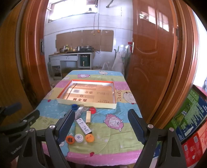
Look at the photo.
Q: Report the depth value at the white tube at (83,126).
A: 0.264 metres from the camera.
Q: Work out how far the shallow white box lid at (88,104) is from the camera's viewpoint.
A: I'd say 0.356 metres.
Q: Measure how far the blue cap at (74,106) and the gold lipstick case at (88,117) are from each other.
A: Roughly 0.095 metres.
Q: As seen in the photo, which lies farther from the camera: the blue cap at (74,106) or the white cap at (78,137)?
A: That would be the blue cap.
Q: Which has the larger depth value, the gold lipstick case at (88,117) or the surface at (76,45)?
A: Probably the surface at (76,45).
